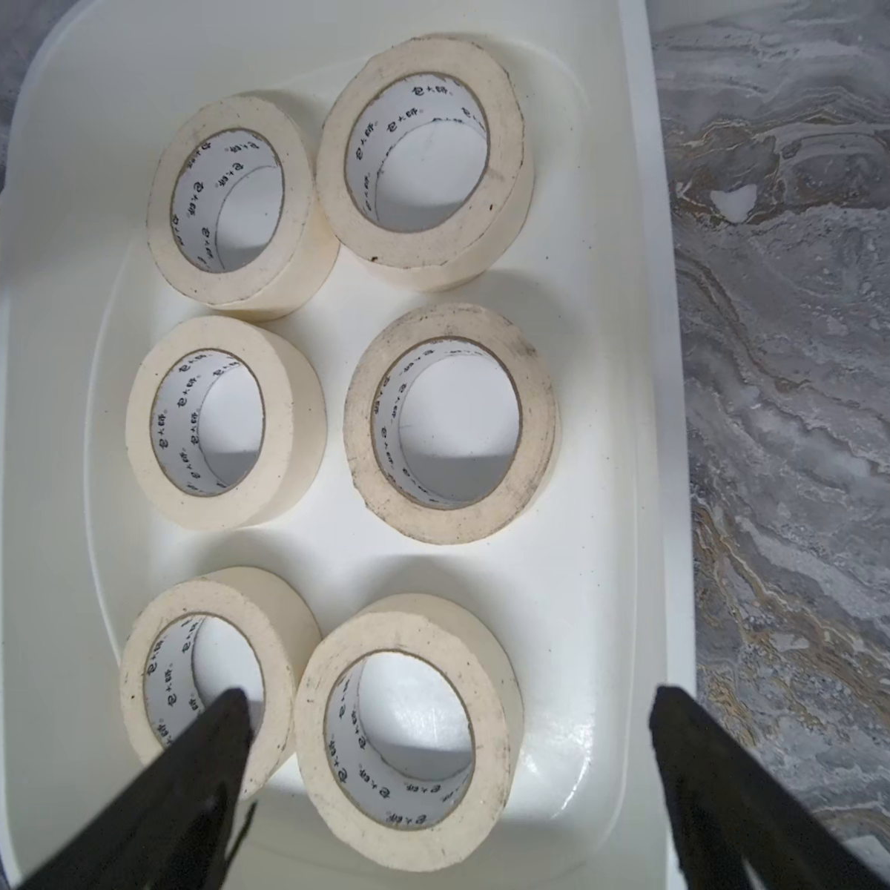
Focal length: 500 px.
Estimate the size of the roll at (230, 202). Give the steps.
True size ≈ 12.9 cm
Opposite edges: (201, 109), (267, 319)
Size in pixels = sqrt((267 - 201)^2 + (319 - 109)^2) = 220 px
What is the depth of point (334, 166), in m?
0.278
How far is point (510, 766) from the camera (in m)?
0.232
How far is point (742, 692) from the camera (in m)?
0.243
